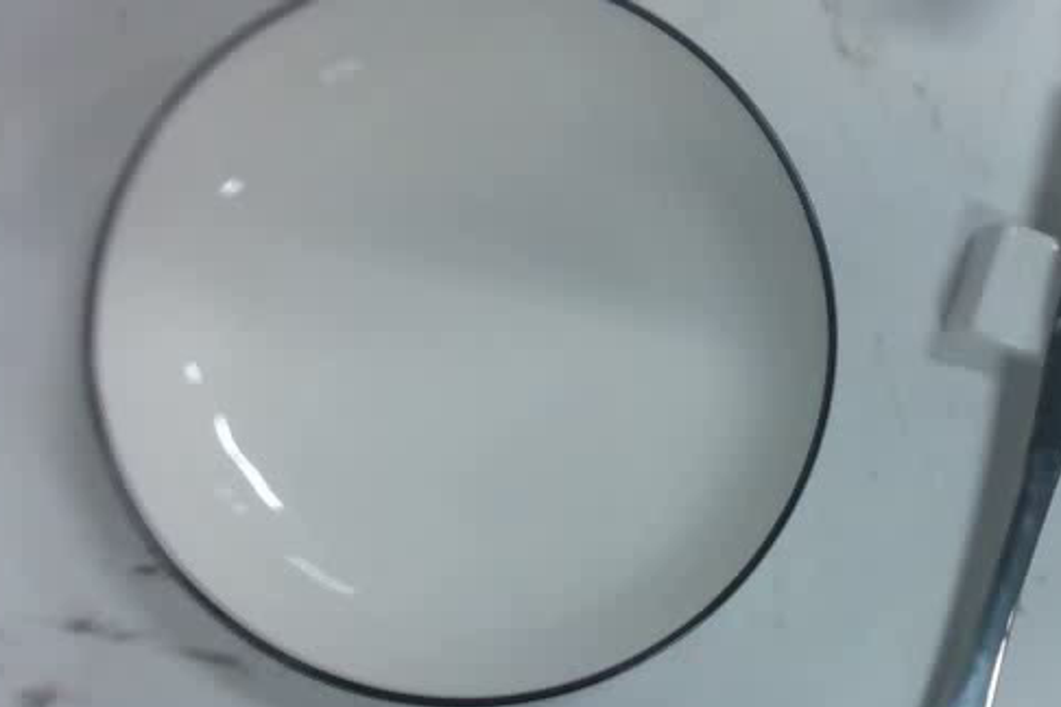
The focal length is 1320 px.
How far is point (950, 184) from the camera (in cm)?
36.3
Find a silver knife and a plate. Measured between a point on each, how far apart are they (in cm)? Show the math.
Silver knife: at (1040, 459), depth: about 36.0 cm
Plate: at (461, 352), depth: about 34.6 cm
Gap in the image plane: about 15.8 cm
Depth gap = 36.0 - 34.6 = 1.4 cm
Distance = sqrt(gap in the image plane^2 + depth gap^2) = sqrt(15.8^2 + 1.4^2) = 15.9 cm
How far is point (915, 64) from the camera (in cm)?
36.0
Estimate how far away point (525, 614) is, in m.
0.352
